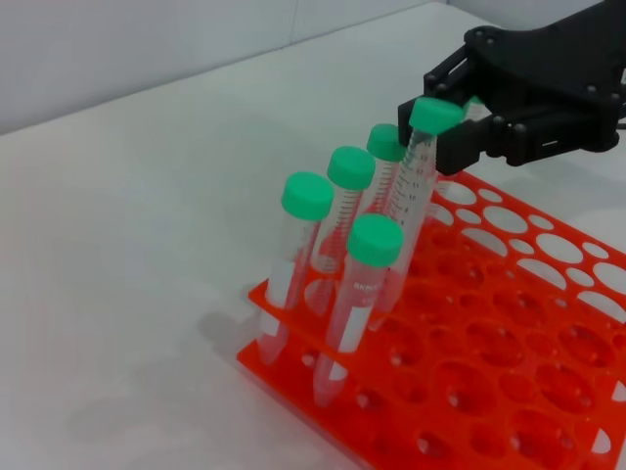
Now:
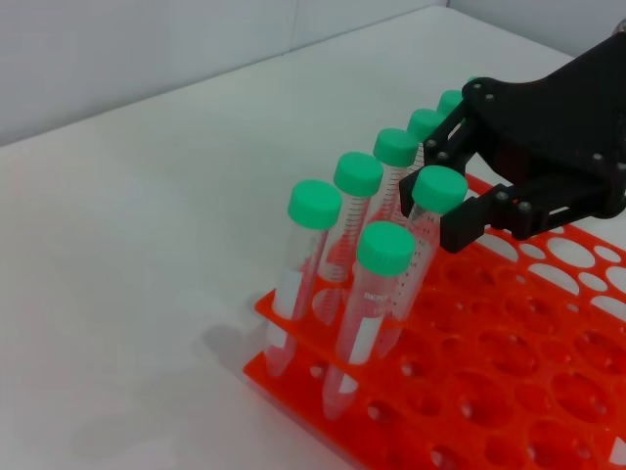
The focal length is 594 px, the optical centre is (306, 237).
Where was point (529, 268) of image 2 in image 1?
[518, 263]
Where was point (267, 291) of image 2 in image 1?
[260, 280]
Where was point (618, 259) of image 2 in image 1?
[606, 256]
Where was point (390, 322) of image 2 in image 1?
[379, 312]
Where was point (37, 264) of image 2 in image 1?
[36, 251]
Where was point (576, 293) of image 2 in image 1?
[563, 288]
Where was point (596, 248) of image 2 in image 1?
[584, 244]
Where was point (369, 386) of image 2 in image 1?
[358, 374]
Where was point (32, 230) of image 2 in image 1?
[31, 218]
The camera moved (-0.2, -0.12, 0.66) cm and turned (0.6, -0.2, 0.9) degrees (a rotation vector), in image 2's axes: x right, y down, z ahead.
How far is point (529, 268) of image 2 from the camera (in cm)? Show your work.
Same point in image 1: (518, 263)
Lens distortion: small
Corrected for the turn = (518, 263) rotated by (-0.6, 0.2, -0.9) degrees = (521, 266)
Parallax in x = 521 - 529 = -8 px, too small to triangulate
Depth by eye ≈ 34.8 cm
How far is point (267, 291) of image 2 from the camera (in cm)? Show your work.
Same point in image 1: (260, 280)
Lens distortion: small
Corrected for the turn = (260, 280) rotated by (-0.6, 0.2, -0.9) degrees = (263, 287)
Parallax in x = 263 - 267 = -4 px, too small to triangulate
Depth by eye ≈ 35.3 cm
